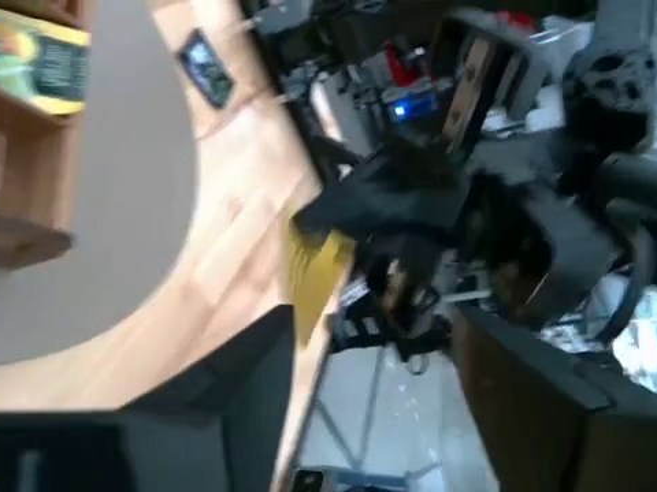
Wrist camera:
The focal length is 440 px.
Input: How far is the green packet displaced sideways from the gripper fingers, in inches? Use signs: + is right.
Output: -7.8
Input: by how far is the green packet above or below the gripper axis in the wrist cam image
I need it in inches. Use signs: + is up.
Output: +3.0
Input: What forward distance along the gripper's pointing direction separates the fingertips from the green packet, in inches?
Output: 7.4
